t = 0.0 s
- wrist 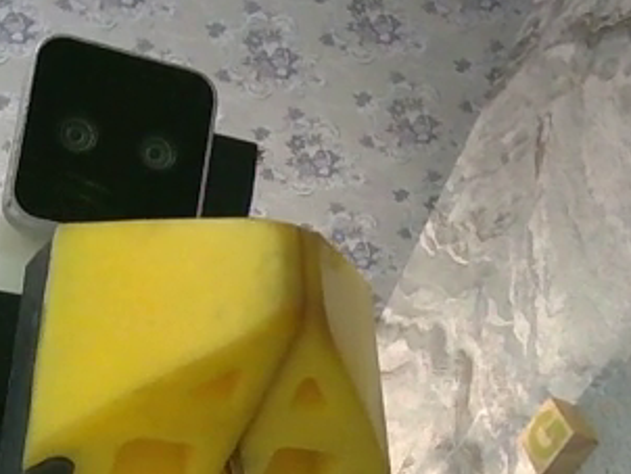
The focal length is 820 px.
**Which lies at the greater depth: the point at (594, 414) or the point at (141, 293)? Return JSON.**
{"result": "point at (594, 414)"}

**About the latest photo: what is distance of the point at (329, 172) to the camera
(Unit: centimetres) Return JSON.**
{"result_cm": 67.8}

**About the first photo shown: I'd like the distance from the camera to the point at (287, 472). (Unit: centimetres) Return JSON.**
{"result_cm": 10.9}

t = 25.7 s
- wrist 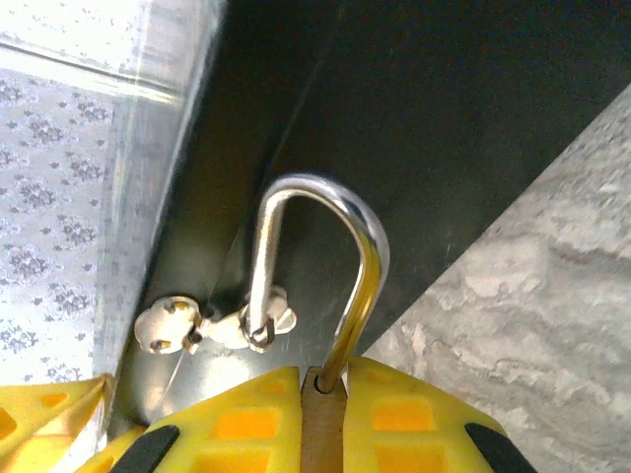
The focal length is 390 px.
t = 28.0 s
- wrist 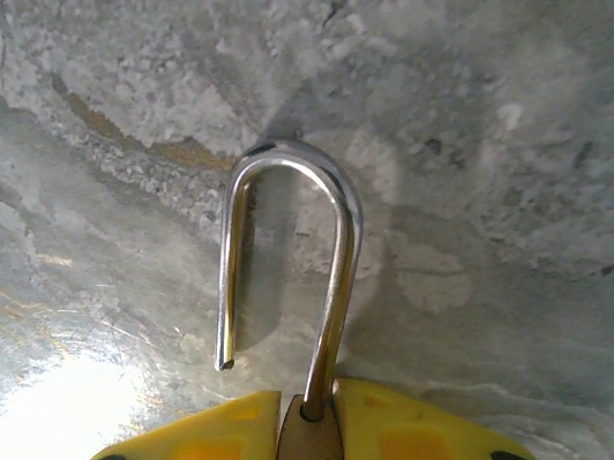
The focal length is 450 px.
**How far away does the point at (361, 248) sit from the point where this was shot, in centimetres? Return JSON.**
{"result_cm": 7.5}

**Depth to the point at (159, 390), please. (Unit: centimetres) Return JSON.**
{"result_cm": 11.3}

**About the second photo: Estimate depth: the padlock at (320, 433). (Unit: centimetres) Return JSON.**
{"result_cm": 7.0}

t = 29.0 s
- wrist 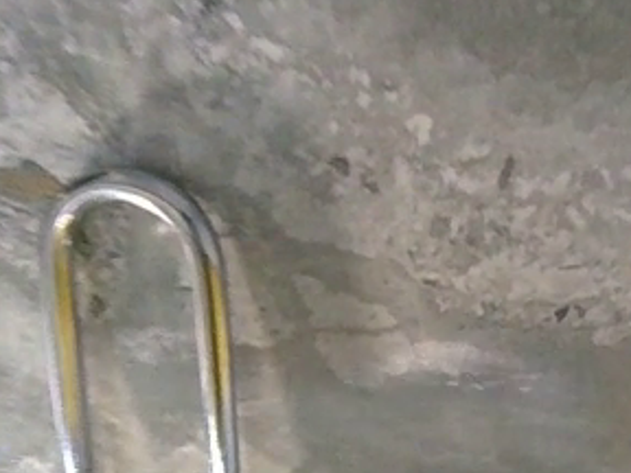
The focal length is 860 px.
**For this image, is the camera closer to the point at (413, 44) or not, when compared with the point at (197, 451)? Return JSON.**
{"result": true}

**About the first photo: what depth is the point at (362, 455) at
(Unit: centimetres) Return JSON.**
{"result_cm": 10.8}

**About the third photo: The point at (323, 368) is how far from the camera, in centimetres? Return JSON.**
{"result_cm": 8.3}

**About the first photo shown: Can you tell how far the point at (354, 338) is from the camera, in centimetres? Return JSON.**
{"result_cm": 10.6}

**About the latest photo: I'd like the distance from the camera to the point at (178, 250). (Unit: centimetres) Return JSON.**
{"result_cm": 10.7}

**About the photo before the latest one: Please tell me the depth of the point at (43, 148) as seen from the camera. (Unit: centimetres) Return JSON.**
{"result_cm": 8.6}

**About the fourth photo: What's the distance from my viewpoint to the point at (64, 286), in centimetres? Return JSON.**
{"result_cm": 11.3}

